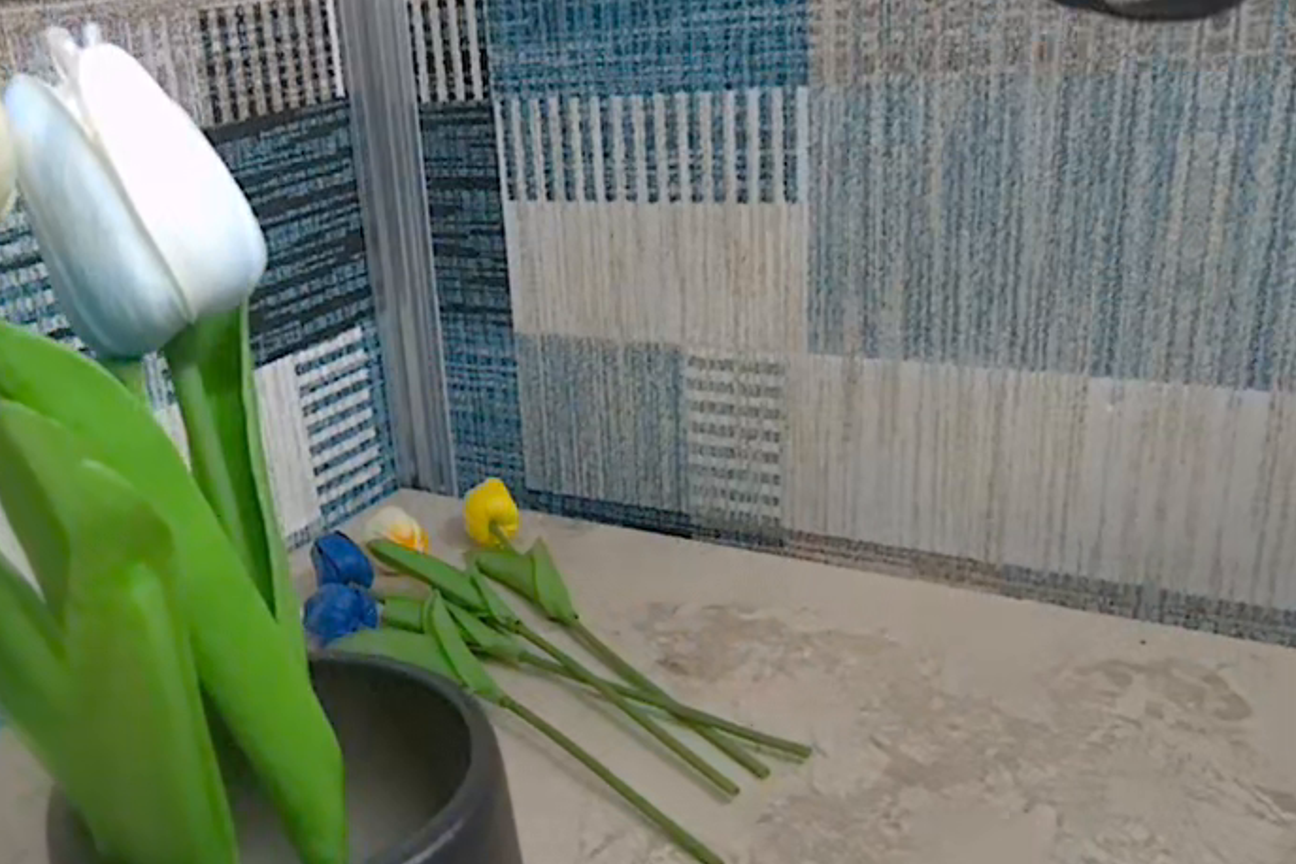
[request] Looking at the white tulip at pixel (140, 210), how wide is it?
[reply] Looks like 2.8 centimetres.
